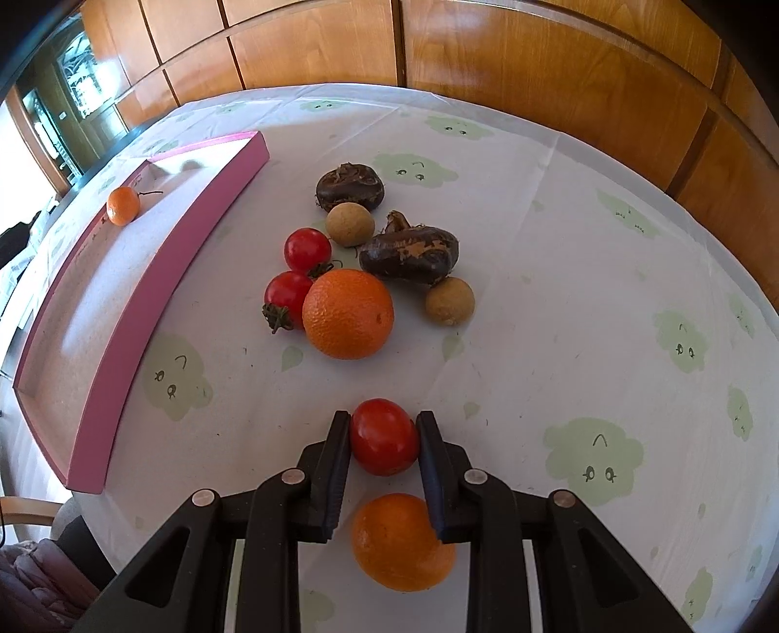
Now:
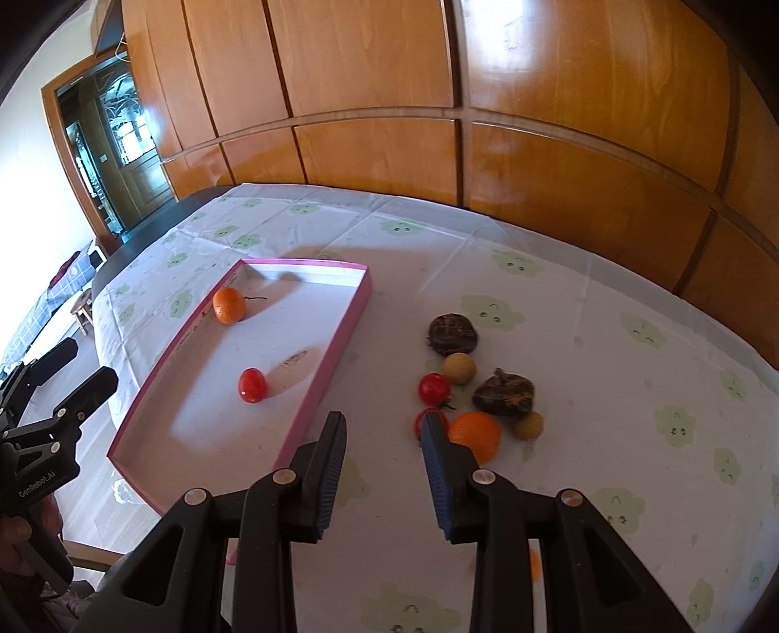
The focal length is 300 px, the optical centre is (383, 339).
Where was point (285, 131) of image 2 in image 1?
[221, 42]
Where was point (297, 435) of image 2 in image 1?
[135, 323]
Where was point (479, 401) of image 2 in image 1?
[365, 257]
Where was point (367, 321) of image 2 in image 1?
[253, 190]
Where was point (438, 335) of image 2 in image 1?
[324, 186]
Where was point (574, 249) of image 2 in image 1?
[536, 124]
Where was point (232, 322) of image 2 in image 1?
[126, 221]
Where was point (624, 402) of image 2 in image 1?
[609, 292]
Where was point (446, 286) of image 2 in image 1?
[359, 147]
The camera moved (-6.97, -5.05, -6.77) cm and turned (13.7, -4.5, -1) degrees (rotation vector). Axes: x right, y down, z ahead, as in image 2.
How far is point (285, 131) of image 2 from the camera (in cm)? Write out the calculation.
Same point in image 1: (221, 42)
Lens distortion: too large to triangulate
Depth ≈ 52.8 cm
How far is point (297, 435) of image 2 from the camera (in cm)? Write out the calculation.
Same point in image 1: (135, 323)
Lens distortion: too large to triangulate
Depth ≈ 21.0 cm
